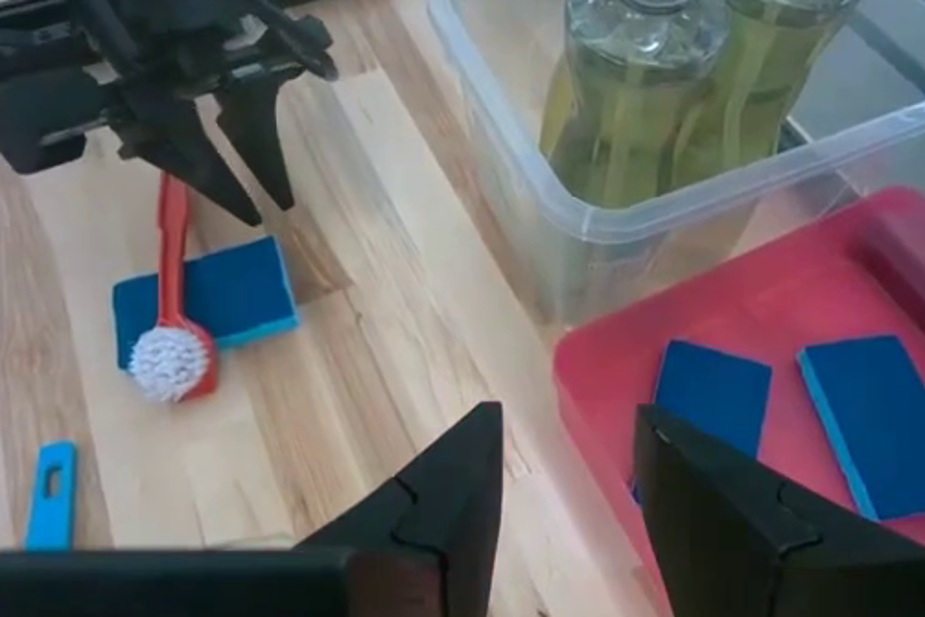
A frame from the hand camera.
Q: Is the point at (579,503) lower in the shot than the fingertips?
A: Yes.
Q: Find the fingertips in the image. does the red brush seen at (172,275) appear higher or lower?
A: Higher.
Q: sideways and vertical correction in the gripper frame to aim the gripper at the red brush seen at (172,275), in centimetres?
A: 23cm left, 5cm down.
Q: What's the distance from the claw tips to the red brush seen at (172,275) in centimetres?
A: Roughly 36cm.
